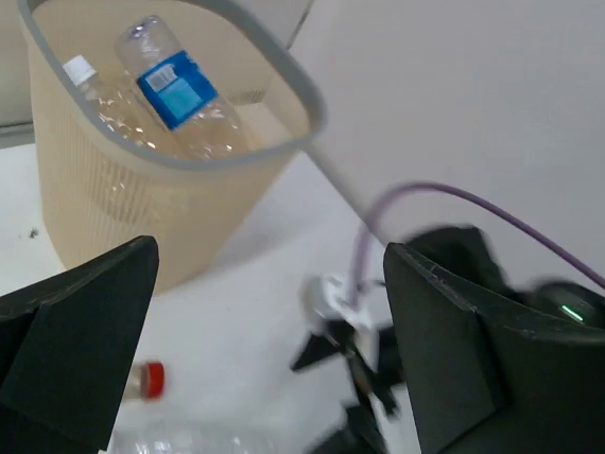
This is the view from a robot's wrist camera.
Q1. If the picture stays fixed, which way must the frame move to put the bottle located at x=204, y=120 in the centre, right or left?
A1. left

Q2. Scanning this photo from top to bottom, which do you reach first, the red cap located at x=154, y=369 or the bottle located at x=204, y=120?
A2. the bottle

